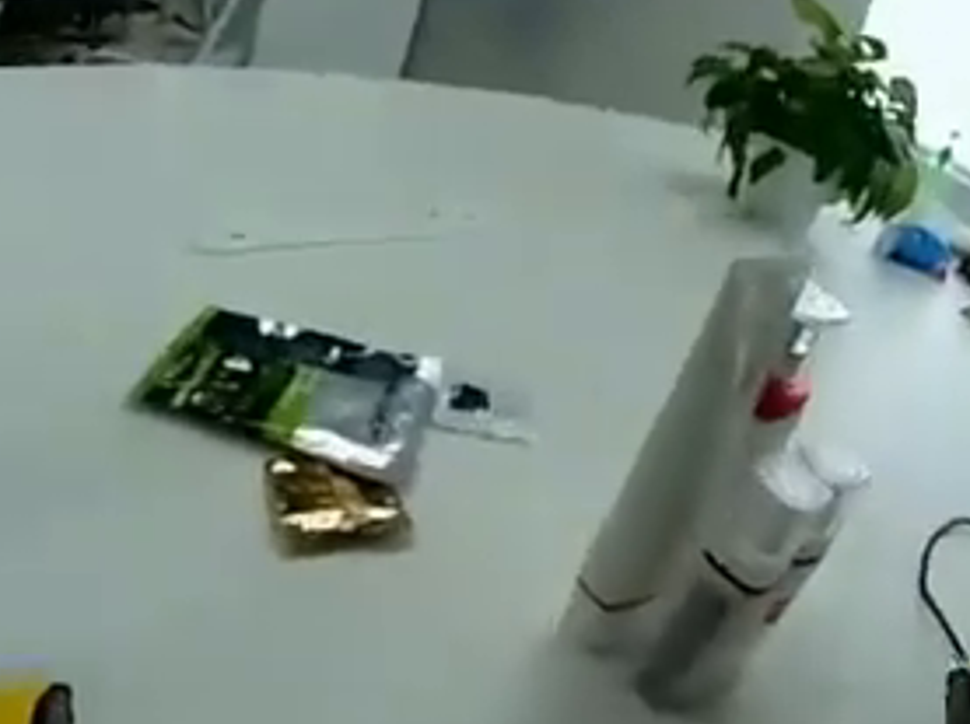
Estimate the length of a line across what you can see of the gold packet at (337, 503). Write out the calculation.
Real size ≈ 6.4 cm
Endpoints: (267, 503), (400, 503)
Size in pixels = 400 − 267 = 133 px
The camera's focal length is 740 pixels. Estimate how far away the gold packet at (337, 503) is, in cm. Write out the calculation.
Distance = focal length × real size ÷ size in pixels = 740 × 6.4 ÷ 133 = 35.6 cm
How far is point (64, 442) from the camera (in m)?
0.317
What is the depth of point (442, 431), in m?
0.418
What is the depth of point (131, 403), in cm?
35.7
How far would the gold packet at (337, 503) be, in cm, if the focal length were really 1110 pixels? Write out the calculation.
Distance = focal length × real size ÷ size in pixels = 1110 × 6.4 ÷ 133 = 53.4 cm
